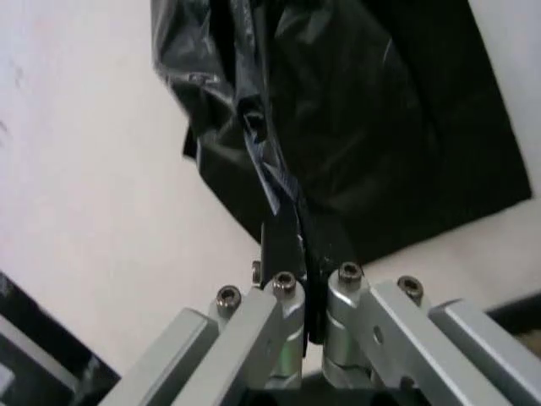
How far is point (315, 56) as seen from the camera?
273mm

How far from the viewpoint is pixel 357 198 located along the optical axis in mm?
330

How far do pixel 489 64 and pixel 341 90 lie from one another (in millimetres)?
132

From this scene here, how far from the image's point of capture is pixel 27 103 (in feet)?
1.344

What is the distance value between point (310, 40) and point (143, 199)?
322 millimetres

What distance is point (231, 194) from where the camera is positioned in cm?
35.4

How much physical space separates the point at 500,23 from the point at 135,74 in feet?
1.315

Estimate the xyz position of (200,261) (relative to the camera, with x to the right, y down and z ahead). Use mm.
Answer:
(-118, 75, 479)

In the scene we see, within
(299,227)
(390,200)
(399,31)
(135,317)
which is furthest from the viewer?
(135,317)

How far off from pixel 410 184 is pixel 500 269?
175 mm

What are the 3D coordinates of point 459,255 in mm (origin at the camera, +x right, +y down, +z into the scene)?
(253, 50, 363)

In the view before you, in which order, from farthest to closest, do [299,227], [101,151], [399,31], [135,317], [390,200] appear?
[135,317] → [101,151] → [390,200] → [399,31] → [299,227]

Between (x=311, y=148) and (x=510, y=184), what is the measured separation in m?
0.209

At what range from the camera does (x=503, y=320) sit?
0.387 meters

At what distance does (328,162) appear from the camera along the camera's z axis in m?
0.314

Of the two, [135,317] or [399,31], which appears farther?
[135,317]

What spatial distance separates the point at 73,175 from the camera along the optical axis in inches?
17.91

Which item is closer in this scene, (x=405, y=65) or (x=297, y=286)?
(x=297, y=286)

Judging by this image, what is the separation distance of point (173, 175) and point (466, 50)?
36.7 centimetres

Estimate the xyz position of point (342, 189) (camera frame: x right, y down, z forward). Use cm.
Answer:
(8.8, -1.3, 32.8)

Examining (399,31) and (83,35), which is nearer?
(399,31)

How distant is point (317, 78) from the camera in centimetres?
28.1

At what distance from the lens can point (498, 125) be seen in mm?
265
